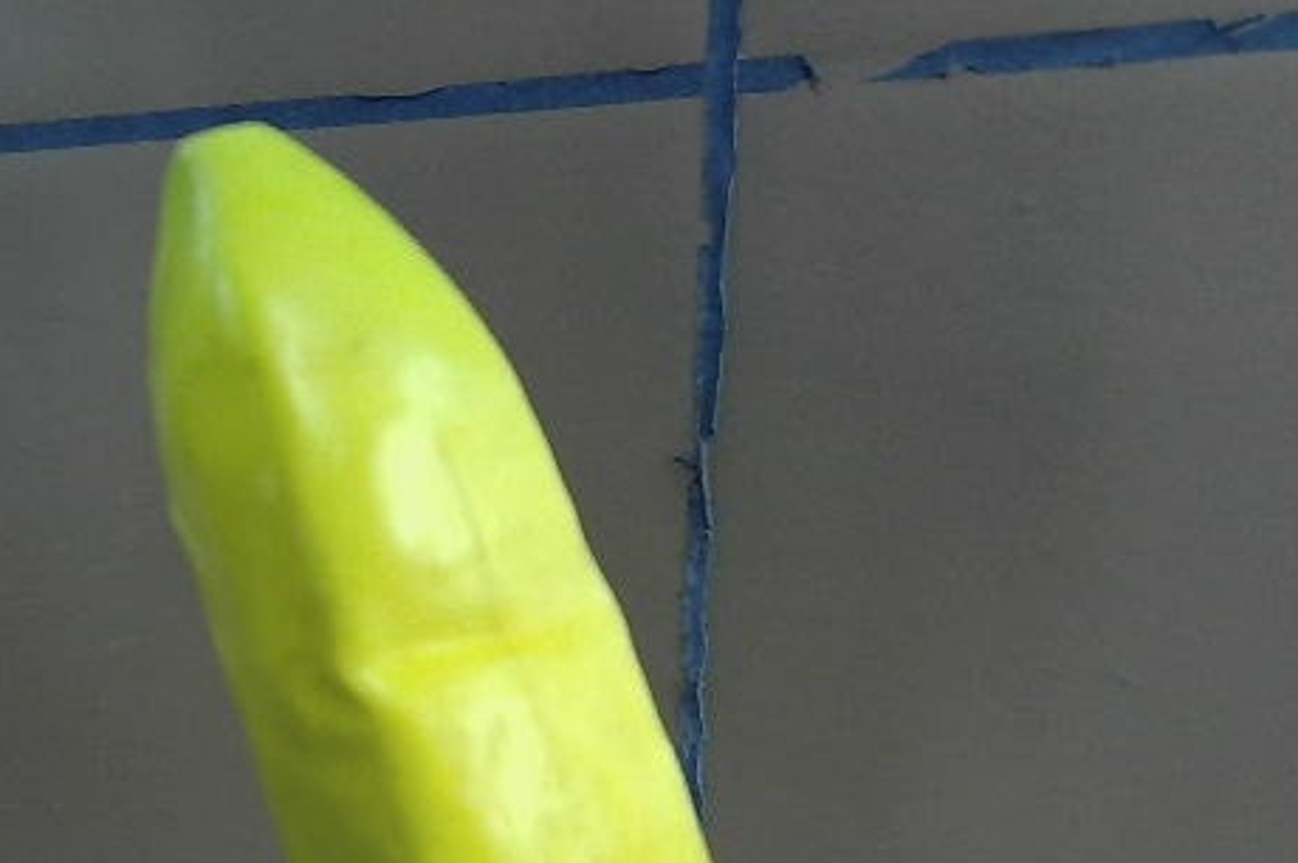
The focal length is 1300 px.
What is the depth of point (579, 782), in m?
0.116
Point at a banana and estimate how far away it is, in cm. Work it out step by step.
Position in the image: (466, 768)
Edges: (263, 777), (634, 660)
Size in pixels = √((634 − 263)² + (777 − 660)²) = 389 px
Actual size ≈ 3.7 cm
Depth = focal length × actual size / size in pixels = 1300 × 3.7 / 389 = 12.4 cm
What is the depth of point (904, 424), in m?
0.350
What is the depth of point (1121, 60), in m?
0.339
